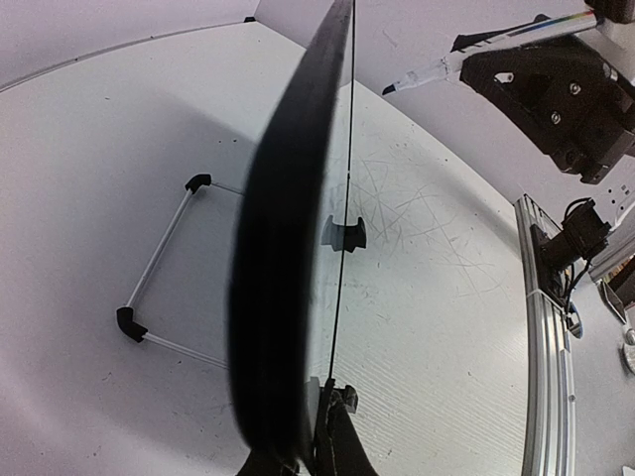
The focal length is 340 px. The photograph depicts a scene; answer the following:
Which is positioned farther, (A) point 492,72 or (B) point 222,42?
(B) point 222,42

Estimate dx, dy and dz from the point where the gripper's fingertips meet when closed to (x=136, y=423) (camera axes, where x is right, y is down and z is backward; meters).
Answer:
(-0.105, 0.065, -0.070)

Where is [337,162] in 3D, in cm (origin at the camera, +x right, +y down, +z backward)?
(3.7, -8.9, -42.5)

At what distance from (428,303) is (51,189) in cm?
37.7

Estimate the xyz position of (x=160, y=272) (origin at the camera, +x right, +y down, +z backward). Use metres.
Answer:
(-0.111, 0.030, -0.234)

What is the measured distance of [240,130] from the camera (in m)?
0.381

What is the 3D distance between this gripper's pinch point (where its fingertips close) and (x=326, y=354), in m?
0.166

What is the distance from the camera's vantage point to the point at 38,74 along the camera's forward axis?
296 mm

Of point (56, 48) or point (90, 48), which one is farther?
point (90, 48)

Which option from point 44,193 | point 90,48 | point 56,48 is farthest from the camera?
point 90,48

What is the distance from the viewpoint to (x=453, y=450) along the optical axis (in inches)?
9.41

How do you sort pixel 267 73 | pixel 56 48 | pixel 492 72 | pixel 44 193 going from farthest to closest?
pixel 267 73 → pixel 56 48 → pixel 44 193 → pixel 492 72

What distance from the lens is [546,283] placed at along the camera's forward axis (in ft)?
1.546

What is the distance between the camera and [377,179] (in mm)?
440

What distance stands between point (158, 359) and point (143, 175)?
6.61 inches

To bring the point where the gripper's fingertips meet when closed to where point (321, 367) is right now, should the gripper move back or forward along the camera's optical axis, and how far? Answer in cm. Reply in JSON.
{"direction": "forward", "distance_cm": 15.1}

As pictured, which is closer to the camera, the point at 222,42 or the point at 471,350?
the point at 471,350

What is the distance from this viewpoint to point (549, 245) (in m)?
0.513

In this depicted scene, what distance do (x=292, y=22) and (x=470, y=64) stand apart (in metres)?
0.667

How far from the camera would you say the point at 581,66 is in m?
0.118

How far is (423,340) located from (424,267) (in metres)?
0.097

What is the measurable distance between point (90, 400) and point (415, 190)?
1.484ft

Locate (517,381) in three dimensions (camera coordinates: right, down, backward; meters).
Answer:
(0.251, 0.180, -0.326)

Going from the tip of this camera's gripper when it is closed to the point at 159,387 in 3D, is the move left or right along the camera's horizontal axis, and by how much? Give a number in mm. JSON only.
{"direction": "left", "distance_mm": 96}

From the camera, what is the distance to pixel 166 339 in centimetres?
20.7

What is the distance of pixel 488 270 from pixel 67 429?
50.2 cm

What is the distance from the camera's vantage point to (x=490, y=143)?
0.633 m
